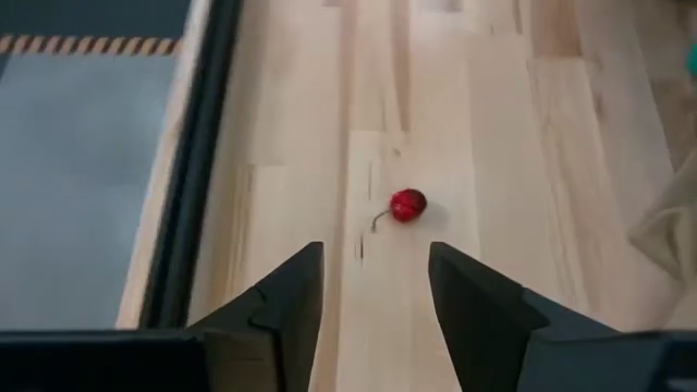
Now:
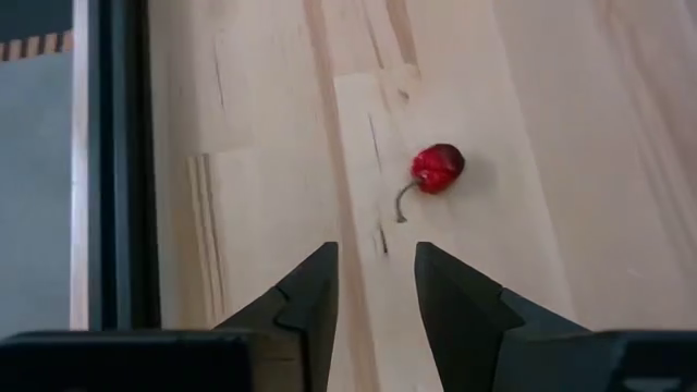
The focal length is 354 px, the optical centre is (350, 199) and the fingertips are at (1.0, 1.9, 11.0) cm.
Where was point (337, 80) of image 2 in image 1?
[352, 133]
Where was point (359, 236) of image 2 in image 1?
[346, 242]
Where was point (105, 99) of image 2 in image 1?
[195, 112]
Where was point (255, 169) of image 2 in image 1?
[283, 182]
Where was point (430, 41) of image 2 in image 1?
[422, 120]
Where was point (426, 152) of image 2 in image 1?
[401, 192]
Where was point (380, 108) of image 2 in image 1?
[378, 158]
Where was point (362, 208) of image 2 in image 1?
[351, 222]
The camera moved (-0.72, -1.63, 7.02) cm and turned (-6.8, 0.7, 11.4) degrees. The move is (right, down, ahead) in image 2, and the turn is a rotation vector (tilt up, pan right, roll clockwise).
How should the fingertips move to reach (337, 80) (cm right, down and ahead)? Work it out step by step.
Match in image 1: (352, 133)
Lens distortion: small
Without the rotation = (352, 133) rotated by (6.8, -0.7, -11.4) degrees = (330, 90)
Shift in y = 90 - 80 = 10 px
Pixels from centre = 90 - 199 = -109 px
Depth = (focal length * move down - pixels from centre * move ahead) / shift = (354 * (-1.63) - (-109) * 7.02) / 10 = (-577.02 - (-765.18)) / 10 = 188.16 / 10 = 18.8 cm
Right of the camera = (x - centre x) * depth / focal length = (337 - 350) * 18.8 / 354 = -0.7 cm
Down from the camera = (y - centre y) * depth / focal length = (80 - 199) * 18.8 / 354 = -6.3 cm
Offset = (right, down, depth) - fingertips = (-0.7, -6.3, 18.8) - (1.0, 1.9, 11.0) = (-1.7, -8.2, 7.8) cm
Would closing now pinch that exact spot? no
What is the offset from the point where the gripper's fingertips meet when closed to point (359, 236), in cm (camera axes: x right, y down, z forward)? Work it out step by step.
Match in image 1: (346, 242)
Lens distortion: small
Without the rotation = (346, 242) rotated by (6.8, -0.7, -11.4) degrees = (346, 200)
Shift in y = 200 - 236 = -36 px
Pixels from centre = 200 - 199 = 1 px
Depth = (focal length * move down - pixels from centre * move ahead) / shift = (354 * (-1.63) - 1 * 7.02) / (-36) = (-577.02 - 7.02) / (-36) = -584.04 / (-36) = 16.2 cm
Right of the camera = (x - centre x) * depth / focal length = (359 - 350) * 16.2 / 354 = 0.4 cm
Down from the camera = (y - centre y) * depth / focal length = (236 - 199) * 16.2 / 354 = 1.7 cm
Offset = (right, down, depth) - fingertips = (0.4, 1.7, 16.2) - (1.0, 1.9, 11.0) = (-0.6, -0.2, 5.2) cm
Would closing now pinch that exact spot? no
